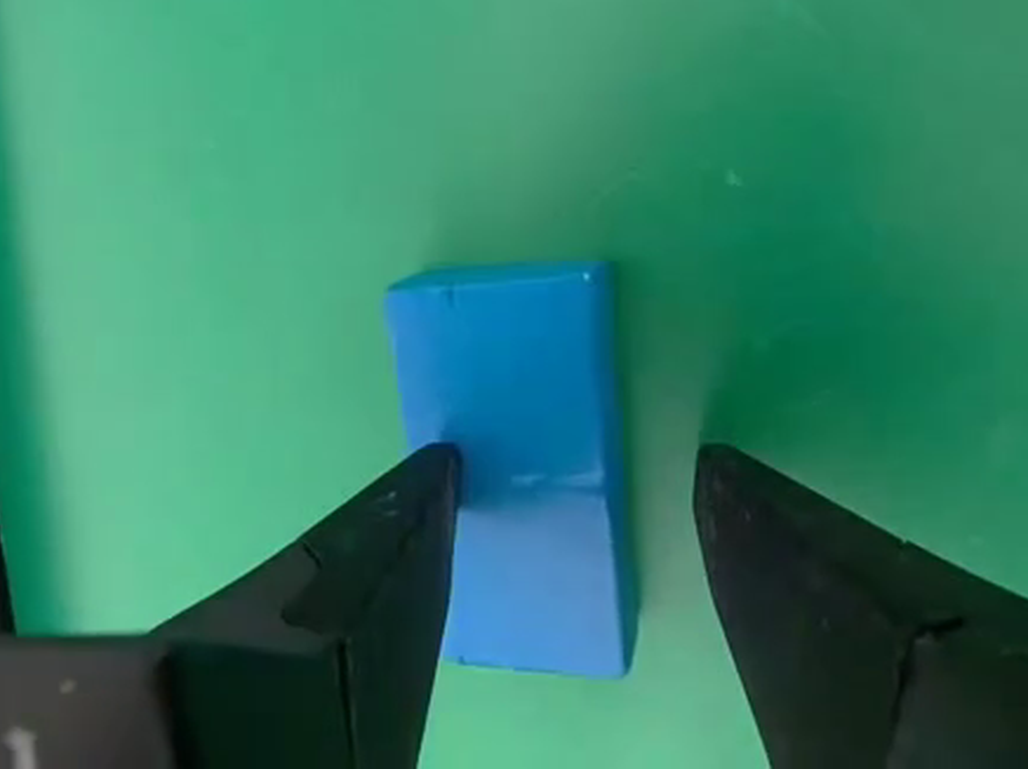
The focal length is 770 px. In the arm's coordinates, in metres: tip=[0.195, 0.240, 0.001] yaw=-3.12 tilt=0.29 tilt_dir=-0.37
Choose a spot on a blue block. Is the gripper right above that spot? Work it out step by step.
Blue block: at (497, 393)
Spot straight below the gripper: (587, 485)
Offset right in the image ≈ -0.012 m
Offset up in the image ≈ 0.014 m
Image right, in the arm's axes = (cos(yaw), sin(yaw)) = (cos(-3.12), sin(-3.12)) = (-1.000, -0.022)
Image up, in the arm's axes = (-sin(yaw), cos(yaw)) = (0.022, -1.000)
Move = offset right × image right + offset up × image up = -0.012 × (-1.000, -0.022) + 0.014 × (0.022, -1.000) = (0.012, -0.014) m
New position = tip + move = (0.195, 0.240) + (0.012, -0.014) = (0.207, 0.226) m
Length of the move = √(0.012² + (-0.014)²) = 0.018 m
Lined up (within 0.02 m)? 0.018 < 0.02, so yes
